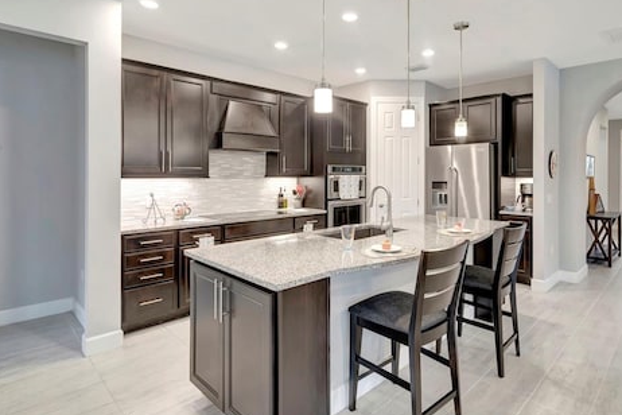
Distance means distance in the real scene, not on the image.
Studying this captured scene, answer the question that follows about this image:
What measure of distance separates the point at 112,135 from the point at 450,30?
313cm

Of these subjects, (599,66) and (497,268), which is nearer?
(497,268)

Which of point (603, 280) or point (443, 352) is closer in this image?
point (443, 352)

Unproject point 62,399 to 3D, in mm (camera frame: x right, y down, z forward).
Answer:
(-1526, 1179, 2550)

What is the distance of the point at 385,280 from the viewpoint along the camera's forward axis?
252 cm

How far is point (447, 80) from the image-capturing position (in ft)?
17.2

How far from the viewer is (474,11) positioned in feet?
9.73

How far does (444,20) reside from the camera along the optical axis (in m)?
3.19

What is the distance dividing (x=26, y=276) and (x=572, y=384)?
467 cm

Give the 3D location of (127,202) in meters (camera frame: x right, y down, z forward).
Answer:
(-1.84, -0.06, 3.96)

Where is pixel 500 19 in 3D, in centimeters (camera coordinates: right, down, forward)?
(169, -167, 311)

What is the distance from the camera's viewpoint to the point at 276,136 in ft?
15.3

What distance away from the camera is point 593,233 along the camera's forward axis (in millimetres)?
5666

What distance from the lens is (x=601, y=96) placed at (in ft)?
13.9

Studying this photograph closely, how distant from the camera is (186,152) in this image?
12.8ft

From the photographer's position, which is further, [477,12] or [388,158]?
[388,158]

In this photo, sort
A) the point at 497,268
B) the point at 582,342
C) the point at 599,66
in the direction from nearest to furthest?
the point at 497,268 < the point at 582,342 < the point at 599,66

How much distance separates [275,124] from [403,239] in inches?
102

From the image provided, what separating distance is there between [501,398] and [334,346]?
3.73ft

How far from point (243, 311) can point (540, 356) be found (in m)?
2.39

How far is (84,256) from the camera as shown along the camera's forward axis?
322 centimetres

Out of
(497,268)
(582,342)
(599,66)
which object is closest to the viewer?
(497,268)

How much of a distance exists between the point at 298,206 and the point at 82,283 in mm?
2655
